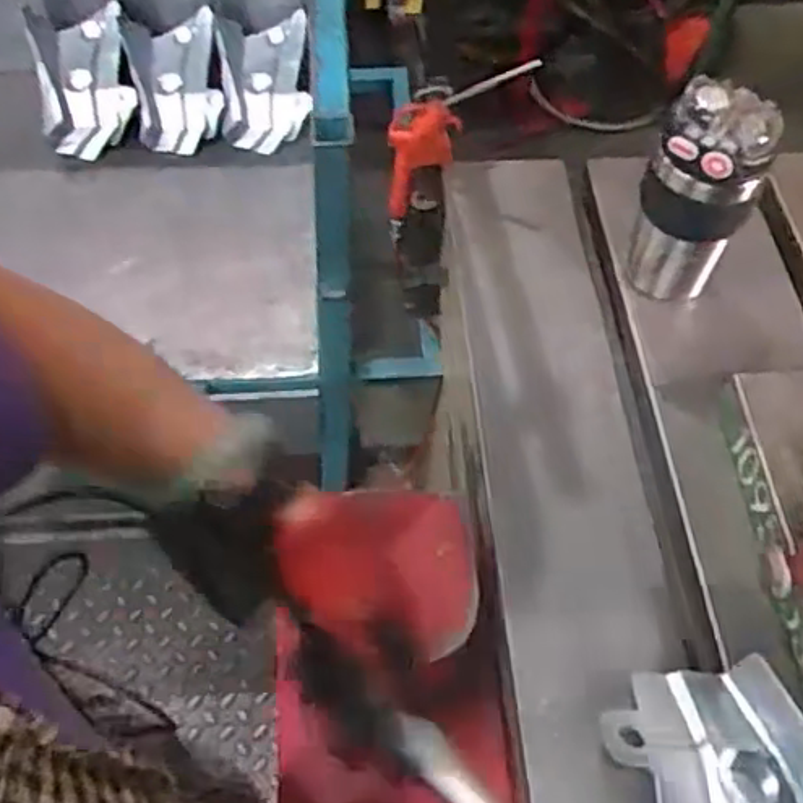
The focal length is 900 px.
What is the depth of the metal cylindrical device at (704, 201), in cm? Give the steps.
Edge pixels: (743, 86), (652, 298)
True span ~ 17.9 cm
Apparent span = sqrt((743 - 652)**2 + (298 - 86)**2) = 231 px
Distance from the camera = focal length * true span / apparent span = 900 * 17.9 / 231 = 69.7 cm
